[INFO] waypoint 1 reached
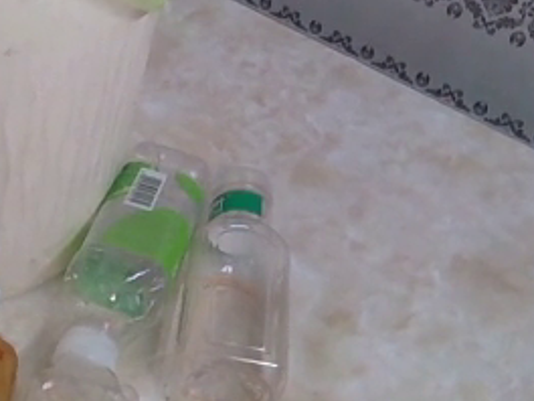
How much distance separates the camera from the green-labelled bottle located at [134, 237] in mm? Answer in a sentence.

I'd say 443 millimeters.

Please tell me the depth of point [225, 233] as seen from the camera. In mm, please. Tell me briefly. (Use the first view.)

Depth: 465 millimeters.

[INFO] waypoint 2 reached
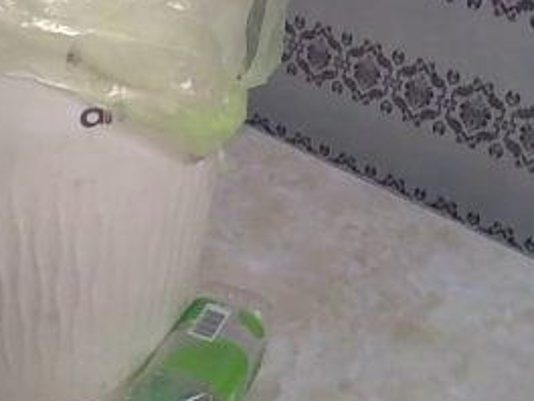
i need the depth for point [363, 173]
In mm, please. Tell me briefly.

About 901 millimeters from the camera.

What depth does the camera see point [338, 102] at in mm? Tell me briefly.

About 883 millimeters.

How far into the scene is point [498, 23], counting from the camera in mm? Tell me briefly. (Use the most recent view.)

748 millimeters, roughly.

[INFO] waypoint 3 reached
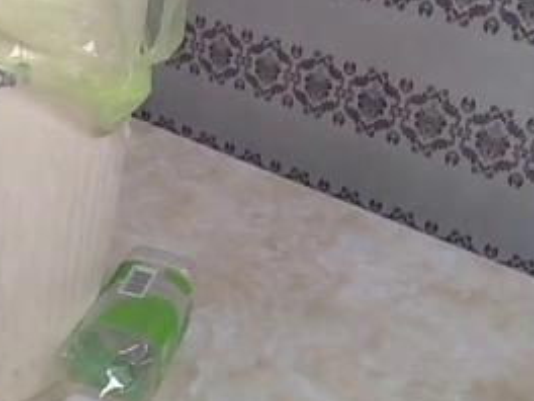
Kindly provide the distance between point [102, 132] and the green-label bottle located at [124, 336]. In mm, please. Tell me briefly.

About 129 millimeters, straight-line.

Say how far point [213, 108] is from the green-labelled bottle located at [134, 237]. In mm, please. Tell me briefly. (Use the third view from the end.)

Estimated: 213 millimeters.

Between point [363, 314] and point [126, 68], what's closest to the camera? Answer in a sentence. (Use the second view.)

It's point [126, 68].

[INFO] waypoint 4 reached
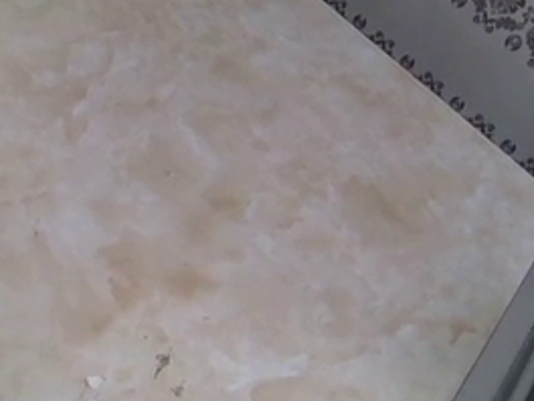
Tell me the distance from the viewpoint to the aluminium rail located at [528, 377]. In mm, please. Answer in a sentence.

It's about 528 millimeters away.

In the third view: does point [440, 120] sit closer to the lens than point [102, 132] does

no

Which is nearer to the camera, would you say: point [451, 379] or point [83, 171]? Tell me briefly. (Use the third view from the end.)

Point [83, 171], by the look of it.

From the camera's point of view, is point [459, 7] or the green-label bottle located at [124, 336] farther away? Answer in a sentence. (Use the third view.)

Point [459, 7] is the more distant one.

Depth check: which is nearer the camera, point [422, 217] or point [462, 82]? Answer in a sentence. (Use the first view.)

That would be point [422, 217].

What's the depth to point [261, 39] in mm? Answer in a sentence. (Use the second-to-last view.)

Point [261, 39] sits about 843 millimeters away.

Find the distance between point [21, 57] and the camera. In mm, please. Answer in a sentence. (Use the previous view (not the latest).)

Its depth is about 351 millimeters.

